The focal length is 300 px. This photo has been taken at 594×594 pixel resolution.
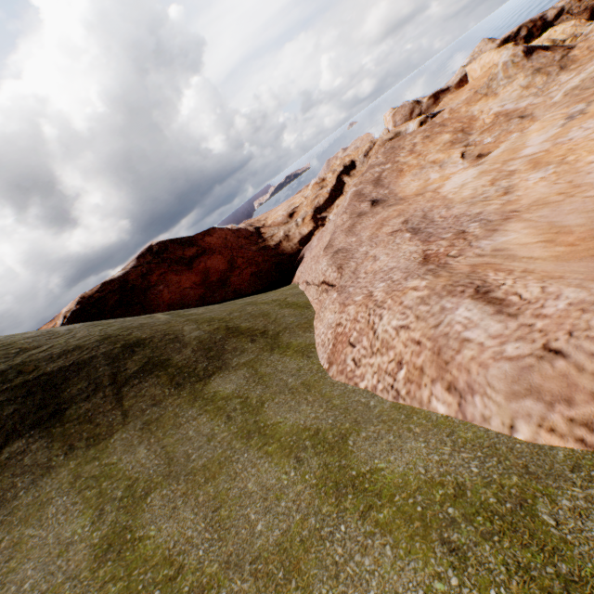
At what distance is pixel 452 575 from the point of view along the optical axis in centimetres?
306

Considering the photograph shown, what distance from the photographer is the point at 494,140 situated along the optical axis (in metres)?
17.9

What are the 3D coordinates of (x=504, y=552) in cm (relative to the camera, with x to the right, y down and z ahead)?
(213, 263, 305)

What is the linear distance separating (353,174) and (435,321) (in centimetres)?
4011

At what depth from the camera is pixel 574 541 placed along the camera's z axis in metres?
2.94

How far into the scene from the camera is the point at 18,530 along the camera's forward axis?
21.2ft

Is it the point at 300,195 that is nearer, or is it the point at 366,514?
the point at 366,514

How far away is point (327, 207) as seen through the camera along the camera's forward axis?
3750 cm

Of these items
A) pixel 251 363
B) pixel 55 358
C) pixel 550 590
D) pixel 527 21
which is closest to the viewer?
pixel 550 590

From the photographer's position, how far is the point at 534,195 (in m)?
8.93

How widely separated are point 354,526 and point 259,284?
24.8m

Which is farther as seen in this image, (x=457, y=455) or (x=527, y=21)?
(x=527, y=21)

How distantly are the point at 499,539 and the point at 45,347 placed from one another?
1613 centimetres

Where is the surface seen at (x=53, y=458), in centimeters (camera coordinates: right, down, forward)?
(-665, 442, 810)

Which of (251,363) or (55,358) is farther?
(55,358)

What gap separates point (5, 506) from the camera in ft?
23.5

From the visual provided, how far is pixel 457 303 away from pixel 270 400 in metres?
5.28

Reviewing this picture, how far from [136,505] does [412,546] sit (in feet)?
18.2

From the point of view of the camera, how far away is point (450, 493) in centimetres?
389

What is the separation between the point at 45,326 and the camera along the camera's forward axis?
23.5 m

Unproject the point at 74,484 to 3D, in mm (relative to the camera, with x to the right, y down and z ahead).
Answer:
(-5429, 4568, 7254)

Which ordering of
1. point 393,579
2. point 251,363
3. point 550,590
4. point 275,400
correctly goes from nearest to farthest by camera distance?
point 550,590 → point 393,579 → point 275,400 → point 251,363

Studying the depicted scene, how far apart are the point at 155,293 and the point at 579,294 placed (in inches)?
949
